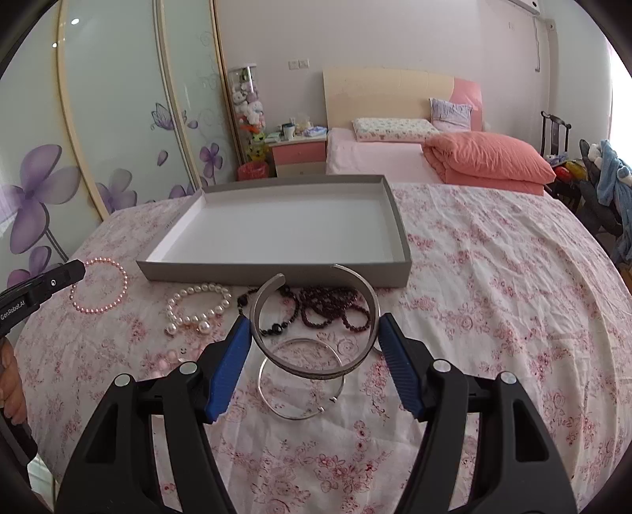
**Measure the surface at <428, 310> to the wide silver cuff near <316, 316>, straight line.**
10.3 centimetres

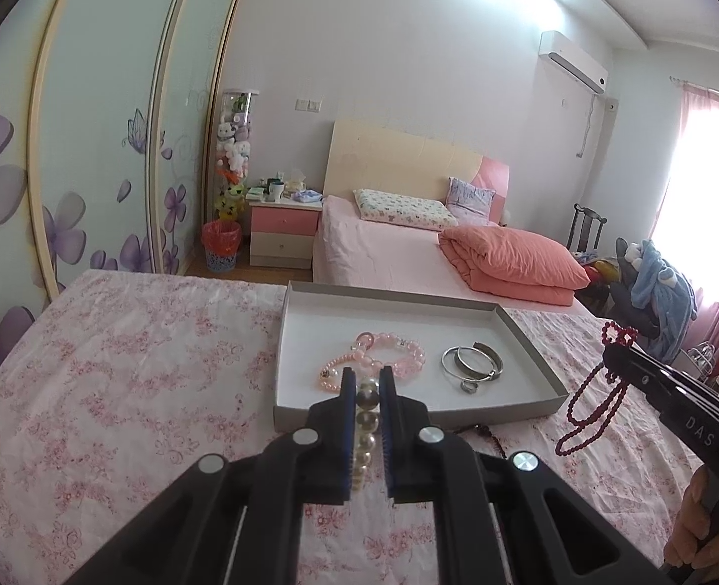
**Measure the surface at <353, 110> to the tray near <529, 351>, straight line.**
204.4 centimetres

